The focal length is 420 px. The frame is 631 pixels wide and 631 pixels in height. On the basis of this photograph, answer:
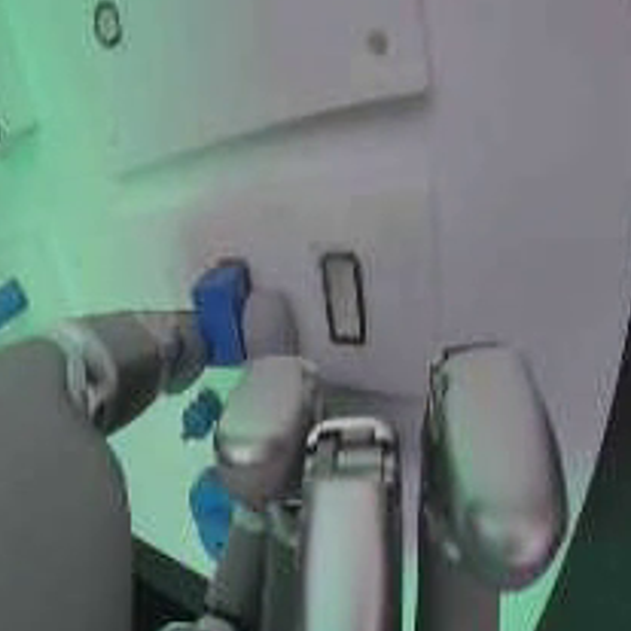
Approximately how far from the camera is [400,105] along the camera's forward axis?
10.2 centimetres

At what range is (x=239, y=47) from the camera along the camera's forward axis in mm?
104

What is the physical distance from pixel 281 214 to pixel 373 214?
28 mm

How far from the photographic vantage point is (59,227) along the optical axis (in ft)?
0.558

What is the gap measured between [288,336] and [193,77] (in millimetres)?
68

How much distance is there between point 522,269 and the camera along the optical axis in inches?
4.18

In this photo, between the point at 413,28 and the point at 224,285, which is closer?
the point at 413,28

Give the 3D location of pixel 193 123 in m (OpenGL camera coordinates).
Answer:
(-0.034, 0.047, -0.118)

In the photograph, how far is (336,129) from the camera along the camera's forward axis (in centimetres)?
11.1

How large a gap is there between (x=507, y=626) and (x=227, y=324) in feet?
0.529

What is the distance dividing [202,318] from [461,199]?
7.8cm

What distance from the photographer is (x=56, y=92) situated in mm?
134

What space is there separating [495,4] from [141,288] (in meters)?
0.145

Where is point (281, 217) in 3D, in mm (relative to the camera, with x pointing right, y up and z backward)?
(-9, 23, -125)

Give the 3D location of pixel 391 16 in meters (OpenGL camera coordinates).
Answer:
(0.020, 0.054, -0.090)

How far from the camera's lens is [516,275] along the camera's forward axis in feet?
0.352

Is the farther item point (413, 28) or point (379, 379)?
point (379, 379)

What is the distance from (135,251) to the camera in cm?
15.6

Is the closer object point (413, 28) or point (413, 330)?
point (413, 28)

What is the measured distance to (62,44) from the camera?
0.122 meters
